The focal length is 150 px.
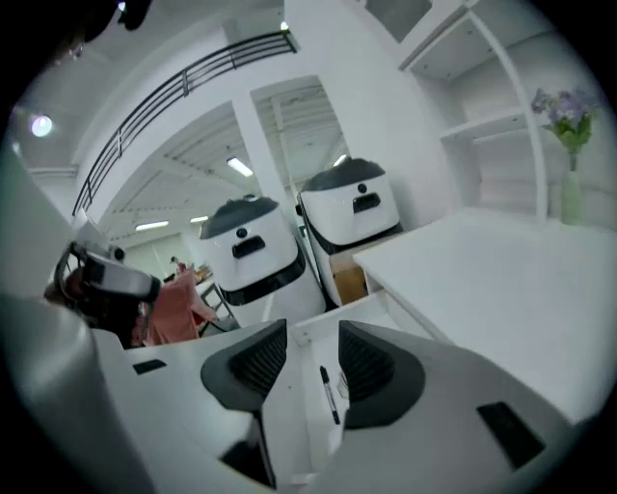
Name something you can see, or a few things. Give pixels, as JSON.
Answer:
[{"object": "pen", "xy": [329, 394]}]

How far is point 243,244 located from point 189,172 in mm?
3110

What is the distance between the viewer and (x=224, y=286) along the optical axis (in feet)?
2.376

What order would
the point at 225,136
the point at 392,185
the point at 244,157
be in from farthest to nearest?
the point at 244,157, the point at 225,136, the point at 392,185

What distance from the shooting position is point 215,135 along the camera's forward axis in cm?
181.3

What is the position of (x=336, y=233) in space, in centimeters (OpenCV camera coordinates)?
(14.5, -9.9, 76.2)

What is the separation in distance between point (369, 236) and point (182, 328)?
1.504 m

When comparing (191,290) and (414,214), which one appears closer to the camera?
(414,214)

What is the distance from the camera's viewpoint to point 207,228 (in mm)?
670

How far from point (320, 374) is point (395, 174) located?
3.856 feet

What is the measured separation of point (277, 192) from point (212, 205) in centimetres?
398.8

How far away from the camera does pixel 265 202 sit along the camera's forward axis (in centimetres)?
77.1

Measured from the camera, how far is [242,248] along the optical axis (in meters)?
0.711

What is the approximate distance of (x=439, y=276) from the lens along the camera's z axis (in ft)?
0.611

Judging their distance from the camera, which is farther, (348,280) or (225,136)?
(225,136)

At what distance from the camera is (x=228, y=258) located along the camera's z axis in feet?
2.276

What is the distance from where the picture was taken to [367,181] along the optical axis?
2.294ft

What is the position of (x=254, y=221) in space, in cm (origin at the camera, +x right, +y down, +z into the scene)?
(-28.2, -15.6, 71.1)
